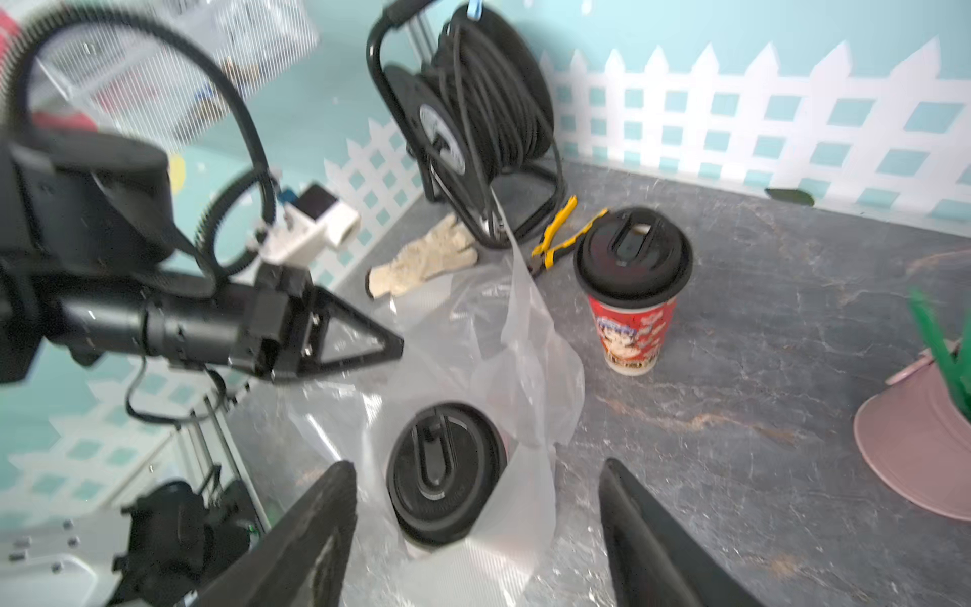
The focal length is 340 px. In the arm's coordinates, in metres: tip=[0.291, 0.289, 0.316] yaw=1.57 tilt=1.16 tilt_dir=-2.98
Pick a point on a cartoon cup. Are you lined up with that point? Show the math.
Cartoon cup: at (629, 320)
Going straight down, the gripper lands at: (589, 555)
Offset right in the picture: about 0.074 m
Offset up in the picture: about 0.142 m
Picture right, in the arm's axes = (cos(yaw), sin(yaw)) = (cos(1.57), sin(1.57)) = (0.001, 1.000)
Picture up, in the arm's axes = (-sin(yaw), cos(yaw)) = (-1.000, 0.001)
Move = offset right * picture right + offset up * picture up = 0.074 * (0.001, 1.000) + 0.142 * (-1.000, 0.001) = (-0.142, 0.074) m
Target = tip + move = (0.291, 0.289) + (-0.142, 0.074) = (0.149, 0.363) m
Length of the move = sqrt((-0.142)^2 + 0.074^2) = 0.160 m
Lined up (within 0.02 m)? 0.160 >= 0.02, so no
